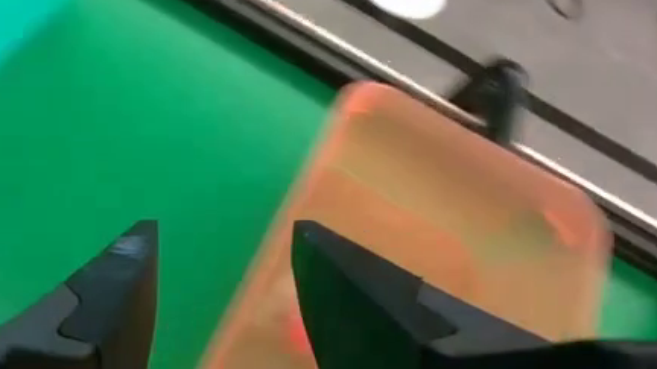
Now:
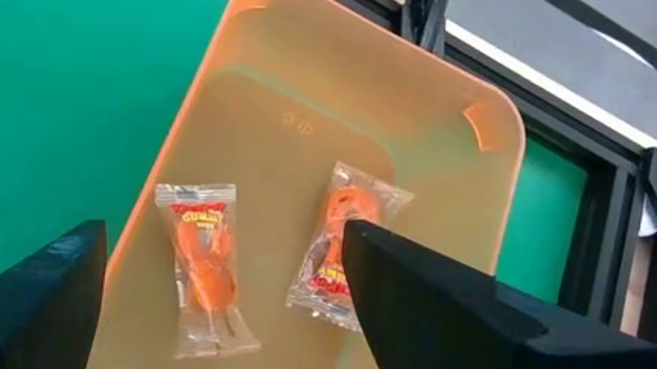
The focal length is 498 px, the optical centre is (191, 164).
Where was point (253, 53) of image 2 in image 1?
[352, 152]
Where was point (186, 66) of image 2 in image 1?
[293, 159]
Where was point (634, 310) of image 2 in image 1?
out of view
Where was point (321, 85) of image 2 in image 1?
[410, 182]
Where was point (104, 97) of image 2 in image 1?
[226, 177]
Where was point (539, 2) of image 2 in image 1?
[609, 161]
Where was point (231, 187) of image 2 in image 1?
hidden
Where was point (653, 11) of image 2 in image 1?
out of view
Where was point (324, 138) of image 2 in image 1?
[412, 230]
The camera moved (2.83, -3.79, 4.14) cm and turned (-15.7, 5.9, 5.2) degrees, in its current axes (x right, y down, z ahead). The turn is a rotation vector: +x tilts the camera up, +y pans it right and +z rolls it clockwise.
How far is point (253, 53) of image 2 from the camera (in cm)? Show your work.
Same point in image 1: (352, 152)
Lens distortion: small
Without the rotation = (352, 152) rotated by (15.7, -5.9, -5.2) degrees = (295, 1)
Parallax in y = 1 - 53 = -52 px
Pixels from centre = 1 - 164 = -163 px
Depth = (focal length × move down - pixels from centre × move ahead) / parallax = (498 × (-3.79) - (-163) × 4.14) / (-52) = (-1887.42 - (-674.82)) / (-52) = -1212.6 / (-52) = 23.3 cm
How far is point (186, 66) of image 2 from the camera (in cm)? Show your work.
Same point in image 1: (293, 159)
Lens distortion: small
Without the rotation = (293, 159) rotated by (15.7, -5.9, -5.2) degrees = (236, 13)
Parallax in y = 13 - 66 = -53 px
Pixels from centre = 13 - 164 = -151 px
Depth = (focal length × move down - pixels from centre × move ahead) / parallax = (498 × (-3.79) - (-151) × 4.14) / (-53) = (-1887.42 - (-625.14)) / (-53) = -1262.28 / (-53) = 23.8 cm
